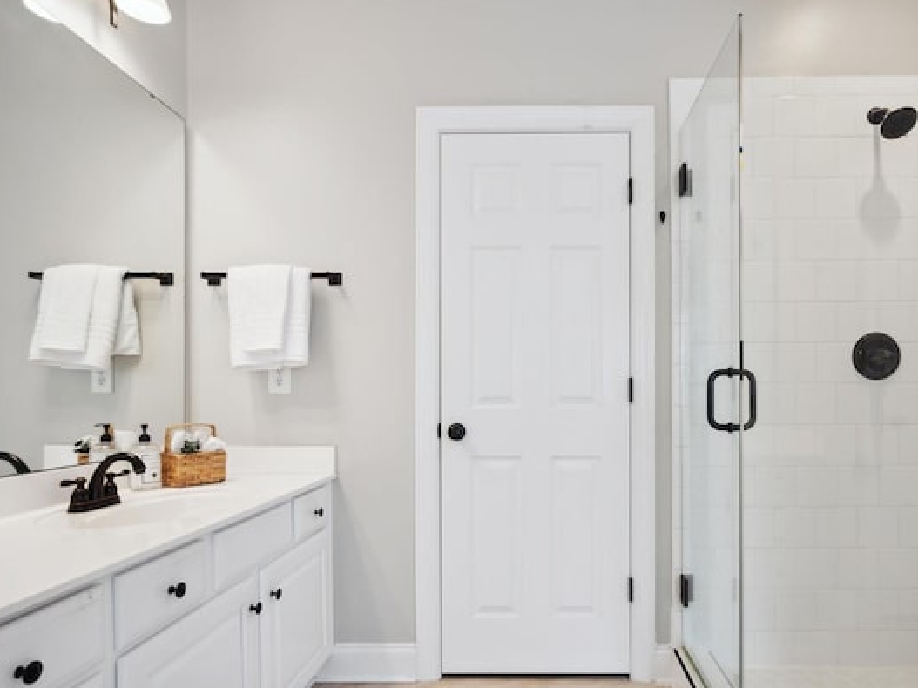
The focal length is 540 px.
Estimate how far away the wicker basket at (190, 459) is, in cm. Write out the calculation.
Opposite edges: (160, 455), (227, 455)
Physical size ~ 22.5 cm
Size in the image = 227 - 160 = 67 px
Depth = focal length * physical size / size in the image = 540 * 22.5 / 67 = 181.3 cm
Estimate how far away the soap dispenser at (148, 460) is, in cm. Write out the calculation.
Opposite edges: (147, 424), (145, 488)
Physical size ~ 21.5 cm
Size in the image = sqrt((147 - 145)**2 + (488 - 424)**2) = 64 px
Depth = focal length * physical size / size in the image = 540 * 21.5 / 64 = 181.4 cm
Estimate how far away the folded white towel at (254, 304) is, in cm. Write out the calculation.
Opposite edges: (260, 264), (259, 353)
Physical size ~ 32.8 cm
Size in the image = sqrt((260 - 259)**2 + (353 - 264)**2) = 89 px
Depth = focal length * physical size / size in the image = 540 * 32.8 / 89 = 199.0 cm
